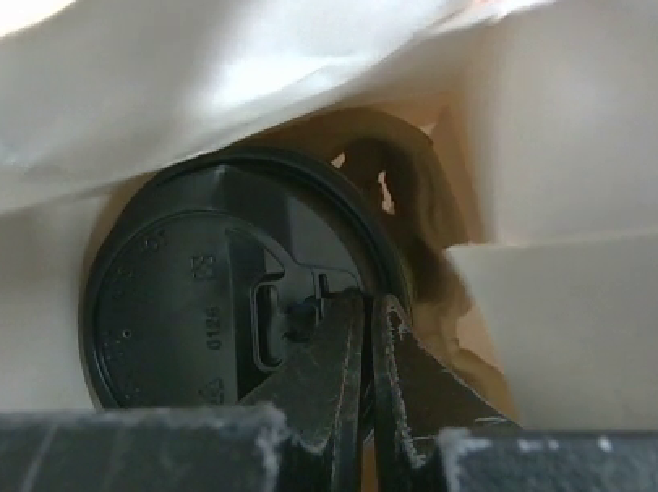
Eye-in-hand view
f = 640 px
Estimate depth: the point at [344, 431].
(A) 3cm
(B) 2cm
(C) 7cm
-> C
Give the 3D distance separating the point at [316, 274] and the point at [318, 371].
(A) 5cm
(B) 2cm
(C) 1cm
(D) 3cm
-> A
Distance of the point at [344, 431] relative to the point at [427, 387]? Round it.
-> 2cm
